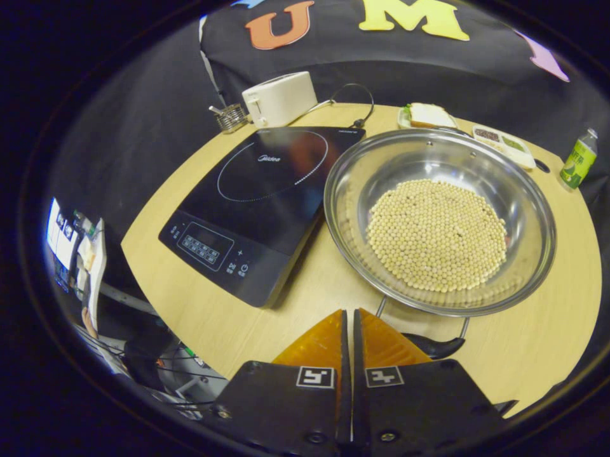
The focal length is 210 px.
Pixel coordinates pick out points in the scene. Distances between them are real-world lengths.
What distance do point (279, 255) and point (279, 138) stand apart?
277 millimetres

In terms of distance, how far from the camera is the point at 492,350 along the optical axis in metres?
0.112

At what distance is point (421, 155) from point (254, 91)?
1.465ft

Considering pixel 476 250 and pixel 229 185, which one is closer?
pixel 476 250

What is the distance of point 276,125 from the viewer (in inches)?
19.65

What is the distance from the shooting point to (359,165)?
0.819ft

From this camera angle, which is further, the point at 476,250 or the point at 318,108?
the point at 318,108

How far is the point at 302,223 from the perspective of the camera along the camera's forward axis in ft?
0.762

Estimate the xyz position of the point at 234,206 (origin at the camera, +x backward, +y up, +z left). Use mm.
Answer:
(-274, 34, 99)

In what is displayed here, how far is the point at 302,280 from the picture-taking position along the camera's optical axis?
0.804 ft

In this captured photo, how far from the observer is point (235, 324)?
231mm

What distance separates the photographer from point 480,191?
22.2 centimetres

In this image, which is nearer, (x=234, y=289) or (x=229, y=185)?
(x=234, y=289)

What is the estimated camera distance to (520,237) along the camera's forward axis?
0.507 ft

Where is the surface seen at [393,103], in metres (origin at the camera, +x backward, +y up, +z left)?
(-0.533, 0.496, -0.272)

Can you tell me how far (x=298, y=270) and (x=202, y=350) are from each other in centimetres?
20.1

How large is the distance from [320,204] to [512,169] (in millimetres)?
294

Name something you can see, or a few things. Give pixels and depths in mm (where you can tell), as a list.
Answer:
- table (535, 343)
- pot (440, 222): 221 mm
